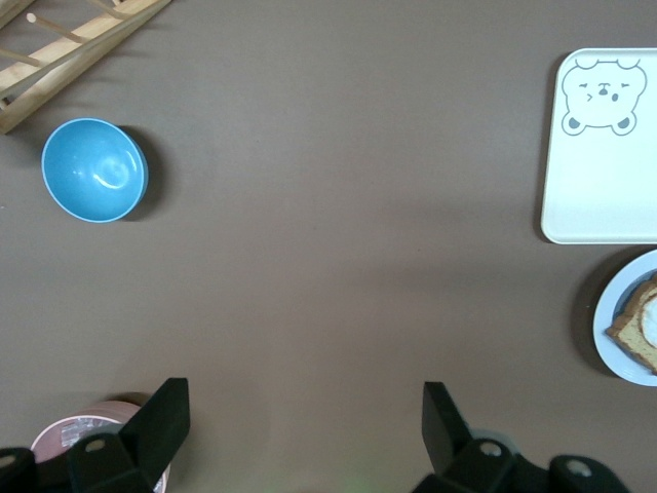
Comparing how far the surface at column 315, row 193 and the surface at column 182, row 423 are from the camera, the farther is the surface at column 315, row 193.
Comparing how far the surface at column 28, row 32 and the surface at column 44, row 334 are from the camera, the farther is the surface at column 44, row 334.
The estimated distance from the surface at column 44, row 334 to the plate at pixel column 604, row 345 is 85.7 cm.
As far as I can tell, the surface at column 217, row 358 is 62.5 cm from the camera.
Seen from the camera, the plate at pixel column 604, row 345 lies at a depth of 58.9 cm.
The z-distance from the camera to the surface at column 537, row 327 is 61.5 cm.
In camera coordinates, the surface at column 315, row 200 has a depth of 57.7 cm.
